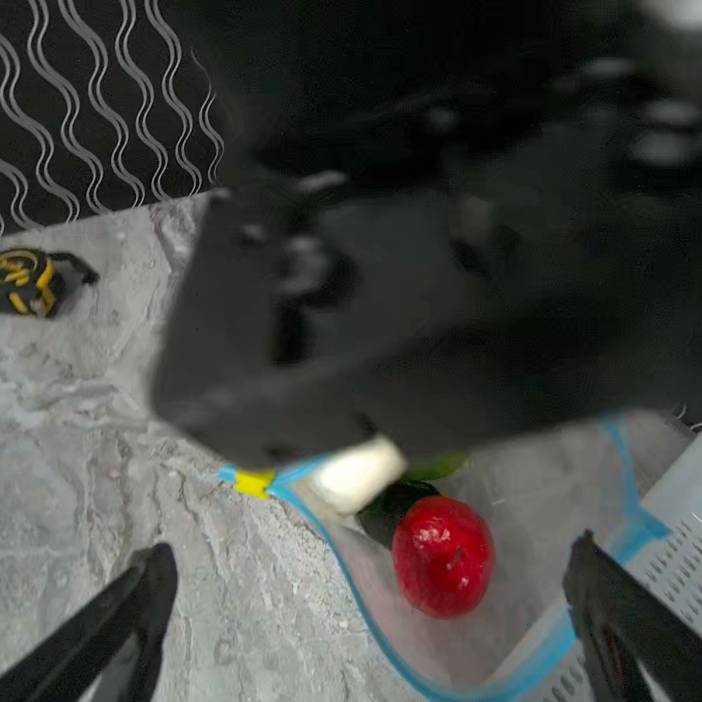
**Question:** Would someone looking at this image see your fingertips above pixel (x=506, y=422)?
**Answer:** No

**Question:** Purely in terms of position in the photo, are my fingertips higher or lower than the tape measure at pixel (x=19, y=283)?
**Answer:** Lower

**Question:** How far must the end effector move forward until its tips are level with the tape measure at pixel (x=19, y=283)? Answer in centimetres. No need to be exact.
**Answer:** 29cm

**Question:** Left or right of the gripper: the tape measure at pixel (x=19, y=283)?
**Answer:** Left

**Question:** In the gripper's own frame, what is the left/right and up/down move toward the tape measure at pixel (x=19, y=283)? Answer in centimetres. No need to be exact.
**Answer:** Left by 32cm and down by 3cm

